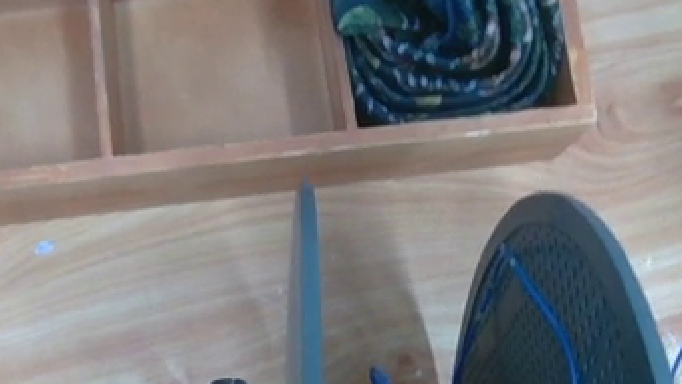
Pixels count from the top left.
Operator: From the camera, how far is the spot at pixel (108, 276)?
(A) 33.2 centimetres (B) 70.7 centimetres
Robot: (A) 33.2 centimetres
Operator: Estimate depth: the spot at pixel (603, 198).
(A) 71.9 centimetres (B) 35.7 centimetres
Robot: (B) 35.7 centimetres
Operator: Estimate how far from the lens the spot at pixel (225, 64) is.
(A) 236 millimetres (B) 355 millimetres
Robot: (B) 355 millimetres
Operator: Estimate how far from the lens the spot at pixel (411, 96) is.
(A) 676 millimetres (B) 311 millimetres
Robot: (B) 311 millimetres
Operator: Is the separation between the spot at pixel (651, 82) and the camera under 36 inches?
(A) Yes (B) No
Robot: (A) Yes
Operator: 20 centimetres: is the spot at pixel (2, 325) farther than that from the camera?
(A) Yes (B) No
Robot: (A) Yes
